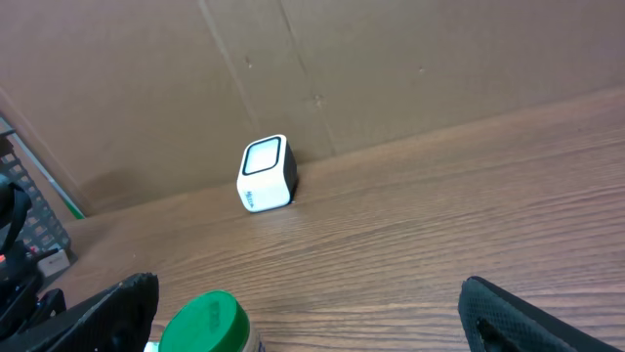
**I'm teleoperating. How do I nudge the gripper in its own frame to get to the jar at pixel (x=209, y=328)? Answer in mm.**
76 millimeters left / 133 millimeters down / 96 millimeters forward.

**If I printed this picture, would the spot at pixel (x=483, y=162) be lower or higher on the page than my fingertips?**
Higher.

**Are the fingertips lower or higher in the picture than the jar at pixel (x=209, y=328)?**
Higher.

